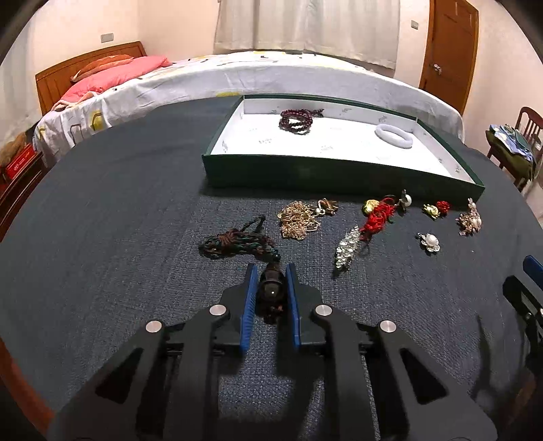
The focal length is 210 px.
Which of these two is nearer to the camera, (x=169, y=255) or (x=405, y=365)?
(x=405, y=365)

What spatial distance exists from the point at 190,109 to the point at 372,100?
49.9 centimetres

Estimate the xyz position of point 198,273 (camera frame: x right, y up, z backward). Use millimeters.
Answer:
(-48, -36, -129)

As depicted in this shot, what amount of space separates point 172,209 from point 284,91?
19.45 inches

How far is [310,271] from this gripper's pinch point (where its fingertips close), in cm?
2.5

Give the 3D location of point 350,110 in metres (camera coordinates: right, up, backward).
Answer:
(0.135, 0.187, -0.306)

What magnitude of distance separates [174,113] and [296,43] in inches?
62.97

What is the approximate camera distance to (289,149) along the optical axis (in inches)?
9.25

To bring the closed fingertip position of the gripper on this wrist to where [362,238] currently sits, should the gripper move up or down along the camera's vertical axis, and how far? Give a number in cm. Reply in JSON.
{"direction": "up", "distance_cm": 2.0}

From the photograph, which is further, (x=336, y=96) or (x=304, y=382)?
(x=336, y=96)

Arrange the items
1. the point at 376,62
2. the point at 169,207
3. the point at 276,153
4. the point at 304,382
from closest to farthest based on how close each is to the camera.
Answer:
the point at 304,382
the point at 169,207
the point at 276,153
the point at 376,62

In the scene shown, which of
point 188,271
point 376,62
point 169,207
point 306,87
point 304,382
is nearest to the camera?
point 304,382

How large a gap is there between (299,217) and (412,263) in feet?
0.322

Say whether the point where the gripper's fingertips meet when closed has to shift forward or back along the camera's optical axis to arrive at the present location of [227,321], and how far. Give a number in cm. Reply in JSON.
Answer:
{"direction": "back", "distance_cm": 5.6}

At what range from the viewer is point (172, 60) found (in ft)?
4.711

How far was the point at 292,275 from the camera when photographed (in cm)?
10.6

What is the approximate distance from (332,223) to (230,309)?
0.108m

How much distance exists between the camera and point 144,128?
304mm

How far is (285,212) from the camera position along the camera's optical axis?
16.1 cm

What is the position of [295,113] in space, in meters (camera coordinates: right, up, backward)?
(0.038, 0.167, -0.299)

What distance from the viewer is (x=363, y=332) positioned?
0.222ft

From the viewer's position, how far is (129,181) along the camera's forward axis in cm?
19.8

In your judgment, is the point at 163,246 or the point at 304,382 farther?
the point at 163,246

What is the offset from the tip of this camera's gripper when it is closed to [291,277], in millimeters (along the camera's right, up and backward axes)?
(10, 5, 26)

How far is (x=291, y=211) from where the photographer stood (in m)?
0.162

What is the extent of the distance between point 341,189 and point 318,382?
15.5cm

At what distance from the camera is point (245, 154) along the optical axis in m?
0.163
